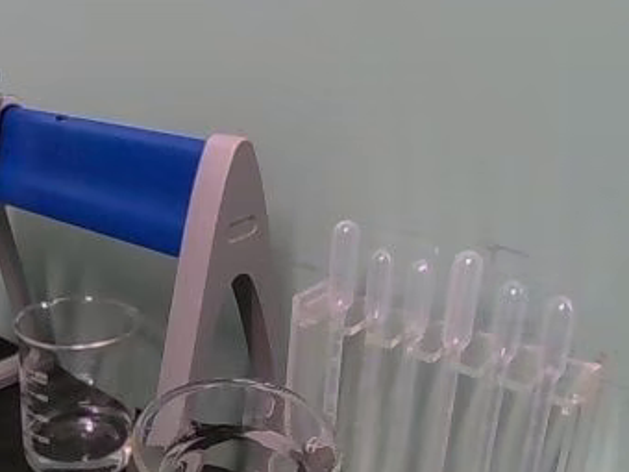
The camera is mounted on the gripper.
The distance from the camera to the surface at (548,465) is 439mm.
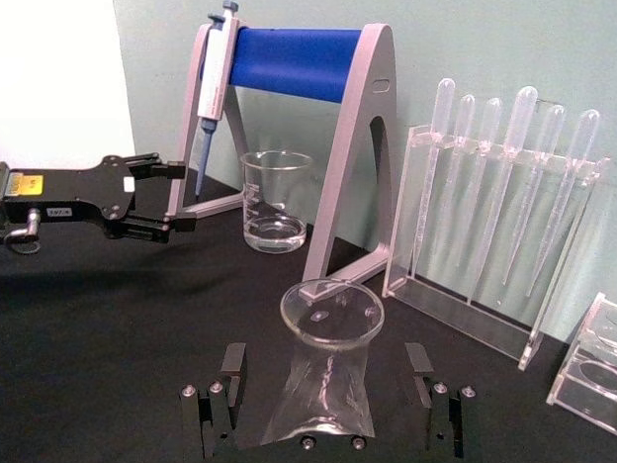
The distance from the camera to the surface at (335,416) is 175mm.
